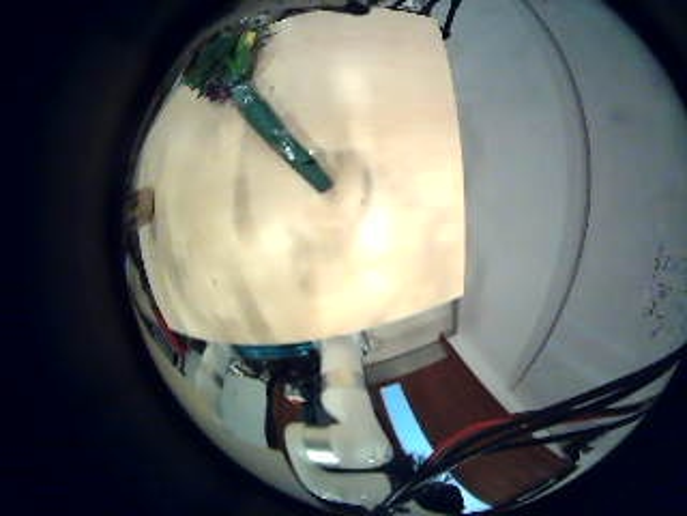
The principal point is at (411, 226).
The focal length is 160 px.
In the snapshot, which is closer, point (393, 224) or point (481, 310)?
point (393, 224)

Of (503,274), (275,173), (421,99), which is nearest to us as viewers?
(275,173)

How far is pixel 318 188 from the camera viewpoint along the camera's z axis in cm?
21.5

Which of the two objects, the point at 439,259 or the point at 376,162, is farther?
the point at 439,259

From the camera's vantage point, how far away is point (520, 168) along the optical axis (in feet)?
1.694

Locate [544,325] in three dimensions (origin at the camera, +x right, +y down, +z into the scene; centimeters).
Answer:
(63.6, 47.6, 55.4)

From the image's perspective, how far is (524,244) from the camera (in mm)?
589

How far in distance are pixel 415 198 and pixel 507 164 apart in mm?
502

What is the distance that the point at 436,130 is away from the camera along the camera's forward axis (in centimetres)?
29.1

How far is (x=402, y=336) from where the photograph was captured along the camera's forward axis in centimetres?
128.7

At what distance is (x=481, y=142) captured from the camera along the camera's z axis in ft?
2.135

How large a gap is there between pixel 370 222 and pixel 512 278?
735 mm

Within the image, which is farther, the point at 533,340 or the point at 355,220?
the point at 533,340

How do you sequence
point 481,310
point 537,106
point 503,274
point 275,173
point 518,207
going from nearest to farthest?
point 275,173
point 537,106
point 518,207
point 503,274
point 481,310

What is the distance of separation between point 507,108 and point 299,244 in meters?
0.762

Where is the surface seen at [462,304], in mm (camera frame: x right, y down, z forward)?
(379, 585, 1122)

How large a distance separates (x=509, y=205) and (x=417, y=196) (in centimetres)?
50.9

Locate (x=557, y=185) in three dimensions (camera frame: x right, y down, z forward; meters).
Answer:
(0.471, -0.134, 0.402)

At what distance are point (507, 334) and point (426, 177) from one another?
102.2cm

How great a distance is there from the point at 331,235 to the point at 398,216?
12.4 cm

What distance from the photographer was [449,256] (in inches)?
14.25

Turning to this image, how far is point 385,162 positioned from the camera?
0.880 feet

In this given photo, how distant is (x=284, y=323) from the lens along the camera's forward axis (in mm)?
246
